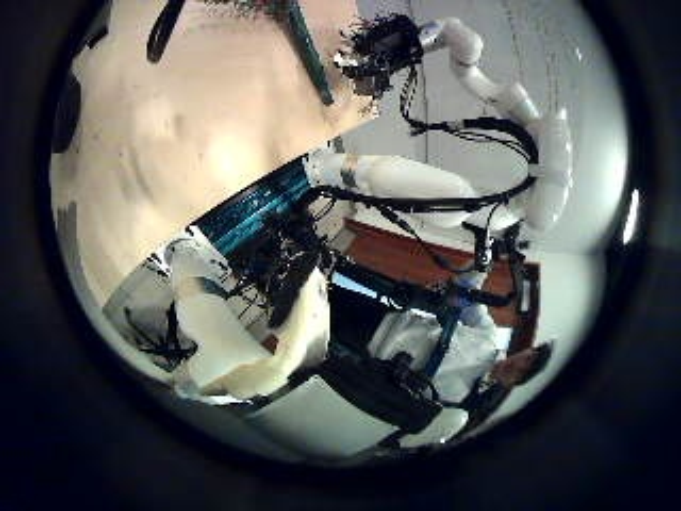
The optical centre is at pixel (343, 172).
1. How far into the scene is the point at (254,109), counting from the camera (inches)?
11.8 inches, roughly.
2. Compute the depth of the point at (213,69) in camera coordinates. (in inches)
About 8.4 inches from the camera.
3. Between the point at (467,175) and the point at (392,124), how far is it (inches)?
It comes to 27.0 inches.
